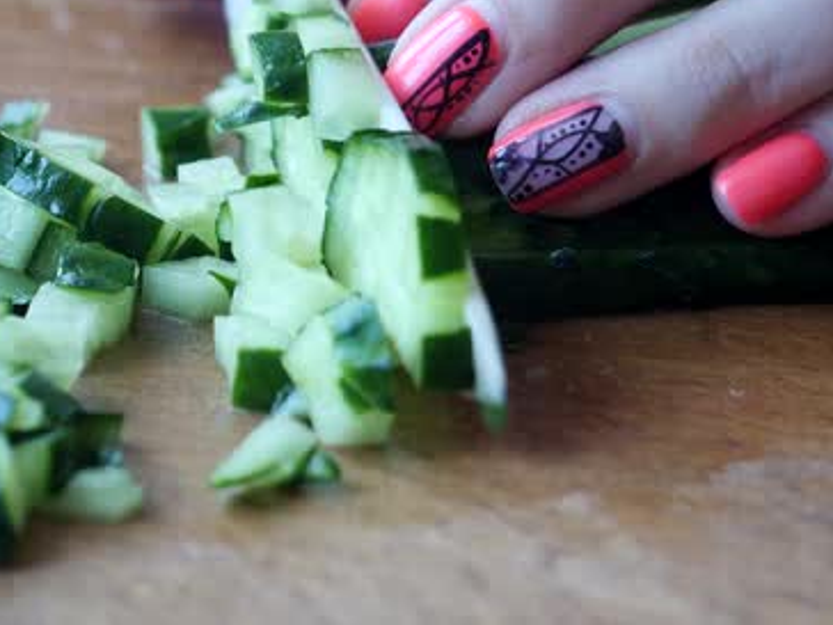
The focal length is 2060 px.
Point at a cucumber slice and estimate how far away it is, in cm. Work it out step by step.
Position in the image: (406, 250)
Edges: (369, 133), (447, 388)
Span in pixels = sqrt((447 - 369)^2 + (388 - 133)^2) = 267 px
Real span ≈ 2.9 cm
Depth = focal length * real span / span in pixels = 2060 * 2.9 / 267 = 22.4 cm
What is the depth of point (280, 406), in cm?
23.4
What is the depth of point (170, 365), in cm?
24.5
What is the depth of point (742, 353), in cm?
25.2
